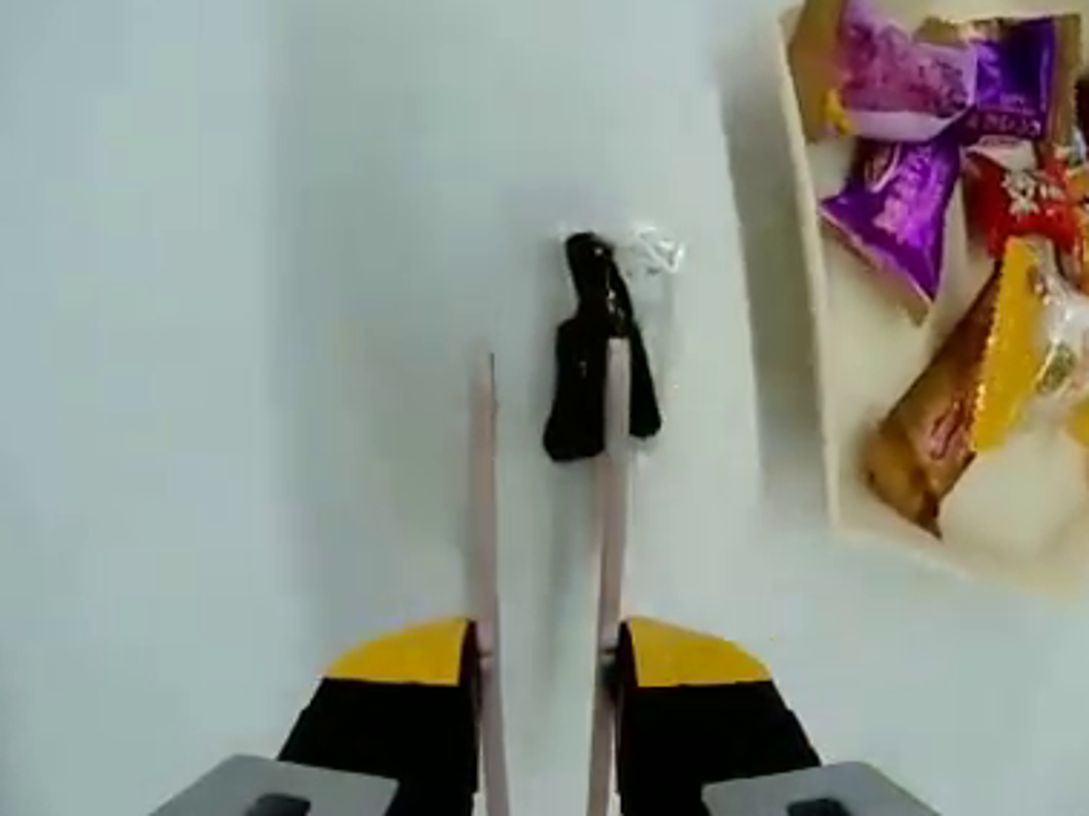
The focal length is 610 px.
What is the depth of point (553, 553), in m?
0.146
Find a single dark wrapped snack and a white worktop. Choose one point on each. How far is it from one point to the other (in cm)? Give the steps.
Single dark wrapped snack: pixel (584, 349), depth ≈ 13.9 cm
White worktop: pixel (254, 64), depth ≈ 14.0 cm
Offset across the image ≈ 11.7 cm
Depth offset = 14.0 − 13.9 = 0.1 cm
Distance = √(offset across the image² + depth offset²) = √(11.7² + 0.1²) = 11.7 cm
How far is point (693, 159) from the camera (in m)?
0.145
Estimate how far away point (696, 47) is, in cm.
14.5
